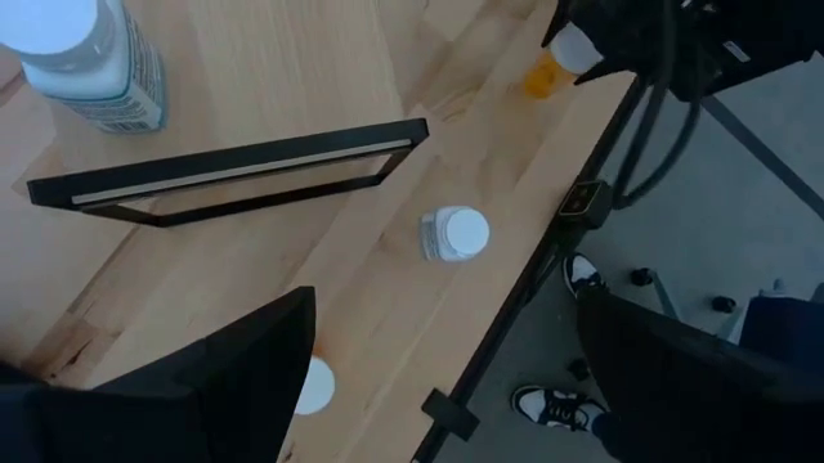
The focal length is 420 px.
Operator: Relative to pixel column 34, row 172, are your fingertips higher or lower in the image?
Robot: The fingertips are lower in the image.
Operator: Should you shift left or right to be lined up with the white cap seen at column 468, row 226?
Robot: Right.
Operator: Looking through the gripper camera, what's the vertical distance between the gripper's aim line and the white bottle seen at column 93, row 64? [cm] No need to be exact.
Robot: Should be 6 centimeters up.
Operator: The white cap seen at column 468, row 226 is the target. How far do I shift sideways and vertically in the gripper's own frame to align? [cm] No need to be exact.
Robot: Go 3 centimeters to the right and 6 centimeters down.
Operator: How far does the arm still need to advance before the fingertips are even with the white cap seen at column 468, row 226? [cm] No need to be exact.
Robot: Close to 24 centimeters.
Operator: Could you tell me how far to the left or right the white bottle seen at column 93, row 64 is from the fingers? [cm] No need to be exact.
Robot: Estimate: 14 centimeters to the left.
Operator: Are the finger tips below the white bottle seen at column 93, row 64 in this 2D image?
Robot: Yes.
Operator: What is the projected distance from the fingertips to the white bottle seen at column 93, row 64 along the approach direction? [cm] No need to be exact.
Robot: Estimated 9 centimeters.
